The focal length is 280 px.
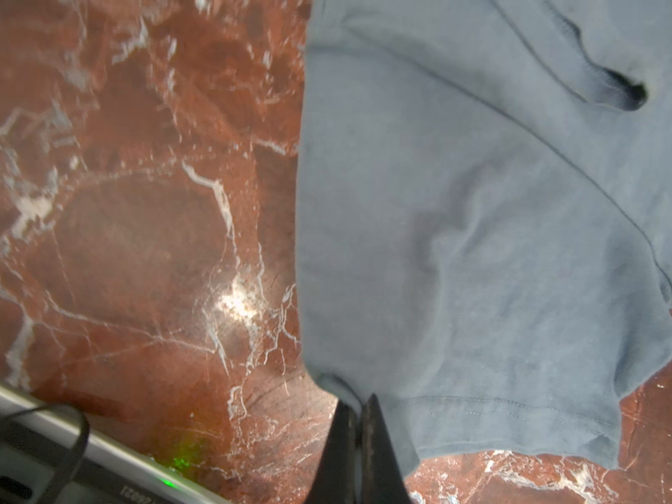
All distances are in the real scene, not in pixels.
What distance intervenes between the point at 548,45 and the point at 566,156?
5.0 centimetres

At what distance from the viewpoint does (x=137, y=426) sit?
15.0 cm

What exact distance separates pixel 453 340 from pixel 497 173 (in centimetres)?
8.1

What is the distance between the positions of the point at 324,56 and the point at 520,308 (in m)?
0.15

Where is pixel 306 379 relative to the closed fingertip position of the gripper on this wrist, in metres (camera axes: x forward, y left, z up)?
(0.055, 0.022, -0.012)

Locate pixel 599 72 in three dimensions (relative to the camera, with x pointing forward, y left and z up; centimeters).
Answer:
(12.8, -13.0, 8.3)

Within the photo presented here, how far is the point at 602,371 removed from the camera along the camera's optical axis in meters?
0.15

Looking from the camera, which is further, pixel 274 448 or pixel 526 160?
pixel 274 448

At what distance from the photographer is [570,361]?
0.474ft

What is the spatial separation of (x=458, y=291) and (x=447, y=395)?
53 millimetres

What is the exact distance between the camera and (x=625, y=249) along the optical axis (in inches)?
5.35

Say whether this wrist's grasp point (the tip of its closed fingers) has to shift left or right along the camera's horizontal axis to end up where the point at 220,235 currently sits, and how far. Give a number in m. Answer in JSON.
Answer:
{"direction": "left", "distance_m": 0.062}

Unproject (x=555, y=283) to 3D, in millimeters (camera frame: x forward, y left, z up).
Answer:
(139, -115, -15)

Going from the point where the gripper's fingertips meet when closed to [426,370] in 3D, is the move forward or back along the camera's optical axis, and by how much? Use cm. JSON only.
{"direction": "forward", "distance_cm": 4.7}

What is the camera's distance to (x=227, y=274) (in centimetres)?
14.4

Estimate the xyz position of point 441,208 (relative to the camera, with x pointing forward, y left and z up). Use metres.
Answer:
(0.134, -0.052, 0.020)

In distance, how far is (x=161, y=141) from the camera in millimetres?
139

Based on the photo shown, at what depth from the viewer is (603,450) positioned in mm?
151

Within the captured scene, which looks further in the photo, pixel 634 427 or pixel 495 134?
pixel 634 427

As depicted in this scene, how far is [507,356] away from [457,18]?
0.16 meters

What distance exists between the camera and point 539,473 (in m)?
0.15

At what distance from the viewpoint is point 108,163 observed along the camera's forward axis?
139 mm

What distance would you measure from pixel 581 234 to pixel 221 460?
0.710 feet

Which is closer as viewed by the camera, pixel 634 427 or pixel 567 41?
pixel 567 41

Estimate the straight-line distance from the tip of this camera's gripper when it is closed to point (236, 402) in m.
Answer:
0.08
